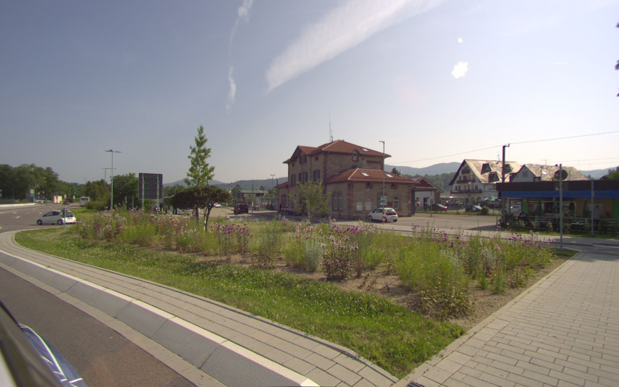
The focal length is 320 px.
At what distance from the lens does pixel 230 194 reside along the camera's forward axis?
15.1m

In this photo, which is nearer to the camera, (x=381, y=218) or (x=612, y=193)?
(x=612, y=193)

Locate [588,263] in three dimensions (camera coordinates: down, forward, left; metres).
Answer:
(1.92, 9.00, -7.94)

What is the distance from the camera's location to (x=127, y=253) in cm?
950

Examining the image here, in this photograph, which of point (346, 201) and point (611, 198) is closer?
point (611, 198)

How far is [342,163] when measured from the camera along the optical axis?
1715 inches

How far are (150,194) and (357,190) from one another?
1150 inches

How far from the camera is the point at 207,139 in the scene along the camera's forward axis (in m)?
22.6

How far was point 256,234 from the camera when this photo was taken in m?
15.1

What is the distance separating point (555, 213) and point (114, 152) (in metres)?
45.0

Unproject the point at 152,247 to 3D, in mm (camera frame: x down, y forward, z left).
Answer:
(1609, 9589, 4530)

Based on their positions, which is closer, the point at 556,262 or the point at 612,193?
the point at 556,262

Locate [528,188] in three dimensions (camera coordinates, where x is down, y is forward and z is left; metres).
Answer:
(-0.26, 24.80, -17.29)

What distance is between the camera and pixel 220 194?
51.1 ft

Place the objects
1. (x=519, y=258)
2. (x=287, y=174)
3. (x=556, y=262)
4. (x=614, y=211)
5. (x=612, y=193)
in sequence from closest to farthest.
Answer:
(x=519, y=258), (x=556, y=262), (x=612, y=193), (x=614, y=211), (x=287, y=174)

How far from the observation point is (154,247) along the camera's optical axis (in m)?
9.60

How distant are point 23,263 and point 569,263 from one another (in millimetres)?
14034

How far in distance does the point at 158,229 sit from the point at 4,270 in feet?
13.7

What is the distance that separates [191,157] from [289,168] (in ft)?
106

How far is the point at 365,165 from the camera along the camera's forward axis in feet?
148

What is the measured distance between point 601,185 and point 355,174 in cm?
2193

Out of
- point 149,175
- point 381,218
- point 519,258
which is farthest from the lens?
point 149,175

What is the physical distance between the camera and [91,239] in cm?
1294
